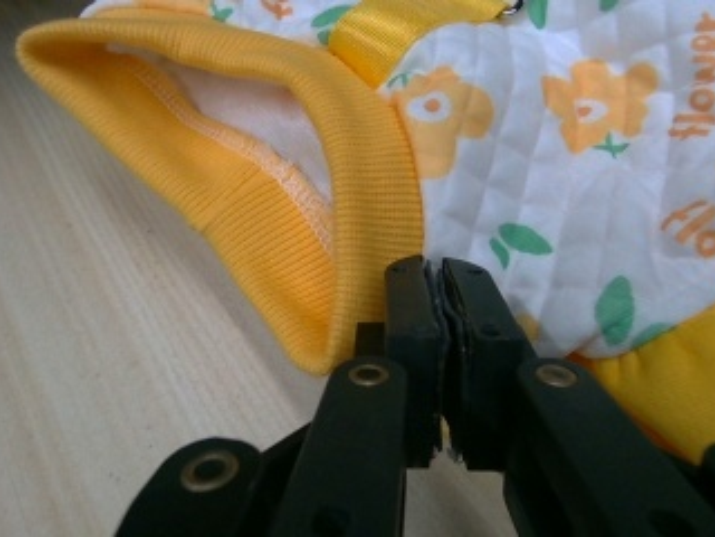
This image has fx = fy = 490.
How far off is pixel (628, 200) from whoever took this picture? roughly 0.095 metres
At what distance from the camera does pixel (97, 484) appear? roughly 0.126 metres
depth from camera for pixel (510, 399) roughly 0.070 metres
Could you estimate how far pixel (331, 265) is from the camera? roughly 0.096 metres
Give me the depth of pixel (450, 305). roughly 0.085 metres
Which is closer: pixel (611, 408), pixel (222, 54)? pixel (611, 408)
